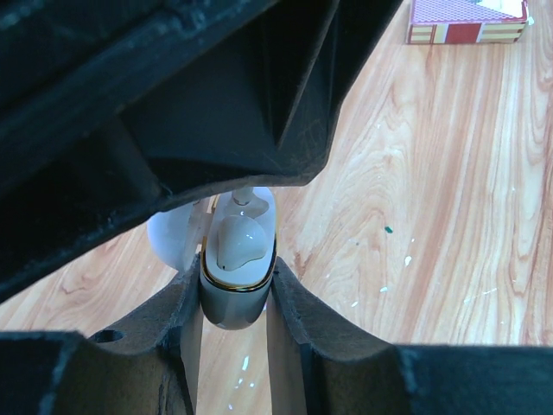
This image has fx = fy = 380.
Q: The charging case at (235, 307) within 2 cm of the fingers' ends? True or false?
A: False.
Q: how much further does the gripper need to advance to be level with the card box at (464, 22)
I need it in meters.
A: Around 0.254 m forward.
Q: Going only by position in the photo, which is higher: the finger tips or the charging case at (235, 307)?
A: The finger tips are higher in the photo.
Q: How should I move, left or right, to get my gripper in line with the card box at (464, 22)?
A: Right, as far as I can tell.
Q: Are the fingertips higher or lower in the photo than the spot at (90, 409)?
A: The fingertips are higher in the photo.
